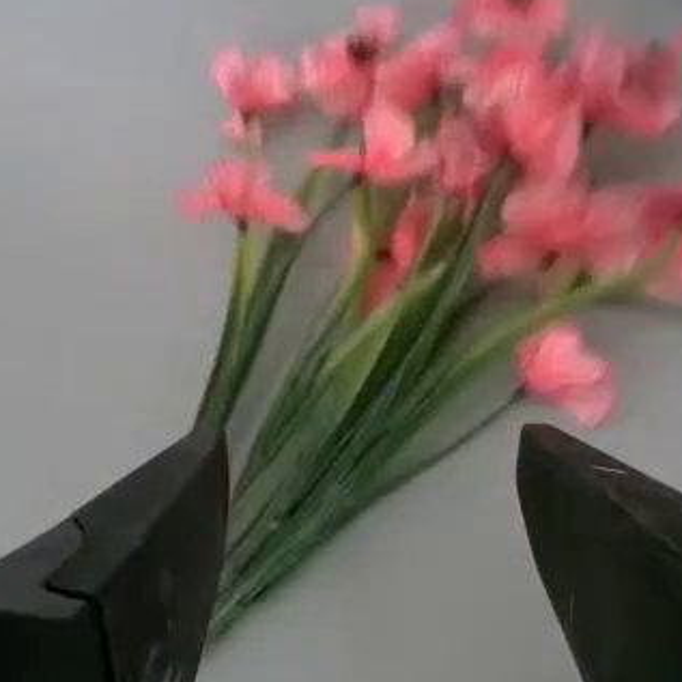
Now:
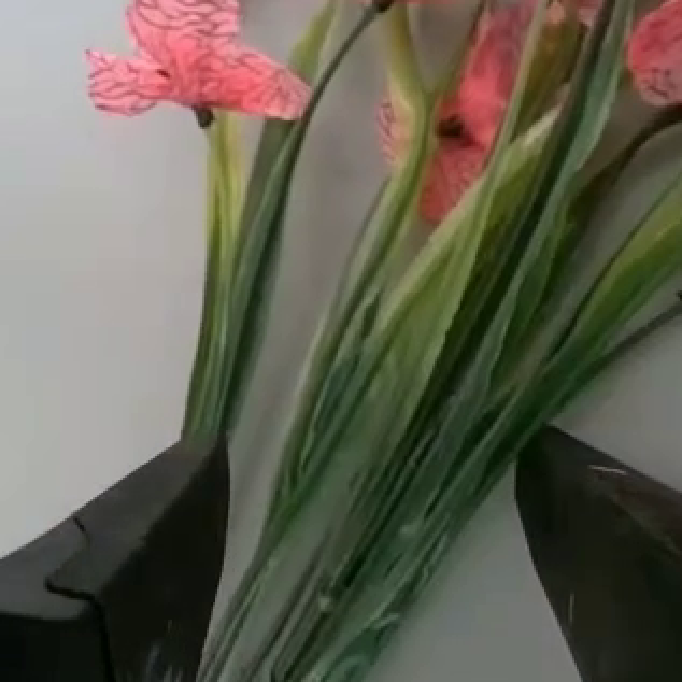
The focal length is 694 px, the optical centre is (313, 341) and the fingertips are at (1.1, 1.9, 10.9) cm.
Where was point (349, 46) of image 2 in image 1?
[334, 203]
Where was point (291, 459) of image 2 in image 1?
[265, 434]
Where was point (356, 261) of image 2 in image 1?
[317, 326]
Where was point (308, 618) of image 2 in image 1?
[262, 532]
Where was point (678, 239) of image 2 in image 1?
[494, 352]
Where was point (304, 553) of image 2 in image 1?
[265, 494]
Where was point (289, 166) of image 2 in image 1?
[289, 264]
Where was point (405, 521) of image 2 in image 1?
[330, 483]
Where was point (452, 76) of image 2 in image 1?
[389, 226]
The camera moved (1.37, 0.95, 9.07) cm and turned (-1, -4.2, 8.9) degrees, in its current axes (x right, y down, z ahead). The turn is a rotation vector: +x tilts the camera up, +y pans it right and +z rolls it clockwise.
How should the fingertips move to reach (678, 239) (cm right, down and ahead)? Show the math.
Match in image 1: (494, 352)
Lens distortion: small
Corrected for the turn = (494, 352) rotated by (1, 4.2, -8.9) degrees = (548, 307)
Parallax in x = 548 - 678 = -130 px
Pixels from centre = 548 - 313 = 235 px
Depth = (focal length · move right - pixels from centre · move ahead) / parallax = (694 · 1.37 - 235 · 9.07) / (-130) = (950.78 - 2131.45) / (-130) = -1180.67 / (-130) = 9.1 cm
Right of the camera = (x - centre x) · depth / focal length = (678 - 313) · 9.1 / 694 = 4.8 cm
Down from the camera = (y - centre y) · depth / focal length = (239 - 341) · 9.1 / 694 = -1.3 cm
From the fingertips = (right, down, depth) - fingertips = (4.8, -1.3, 9.1) - (1.1, 1.9, 10.9) = (3.7, -3.2, -1.8) cm
Would closing now pinch that exact spot? no
